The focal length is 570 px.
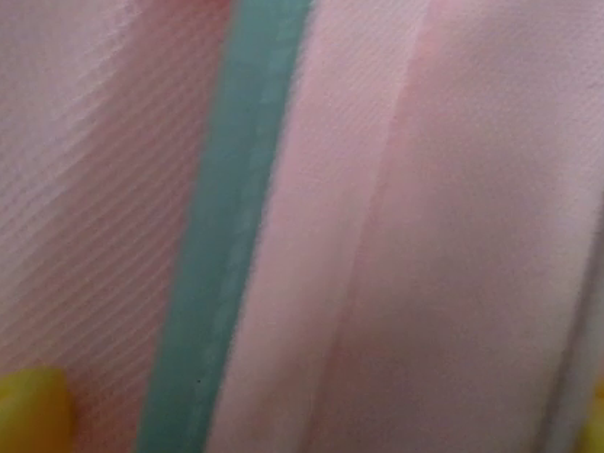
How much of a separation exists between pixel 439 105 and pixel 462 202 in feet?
0.053

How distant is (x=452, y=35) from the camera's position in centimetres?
8.9

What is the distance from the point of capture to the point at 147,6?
7.7 centimetres

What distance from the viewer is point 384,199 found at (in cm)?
8.5

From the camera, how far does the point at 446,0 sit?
0.088m

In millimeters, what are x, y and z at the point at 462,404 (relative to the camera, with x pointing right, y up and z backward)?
(22, -25, -83)

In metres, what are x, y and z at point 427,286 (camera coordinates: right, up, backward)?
(0.018, -0.009, -0.085)

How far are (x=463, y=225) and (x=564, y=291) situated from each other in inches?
0.62

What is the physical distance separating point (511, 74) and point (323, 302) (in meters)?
0.046

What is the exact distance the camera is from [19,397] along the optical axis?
0.258ft

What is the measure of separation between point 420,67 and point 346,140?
2.0cm

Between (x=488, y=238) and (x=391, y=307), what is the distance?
1.7 centimetres

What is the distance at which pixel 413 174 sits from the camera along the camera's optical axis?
0.279 ft

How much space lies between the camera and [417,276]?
3.35 inches

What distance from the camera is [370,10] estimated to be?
8.5cm

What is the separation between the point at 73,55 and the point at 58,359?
1.73 inches

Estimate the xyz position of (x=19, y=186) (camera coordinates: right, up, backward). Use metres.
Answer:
(-0.040, 0.006, -0.079)

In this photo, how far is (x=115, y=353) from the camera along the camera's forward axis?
84 mm
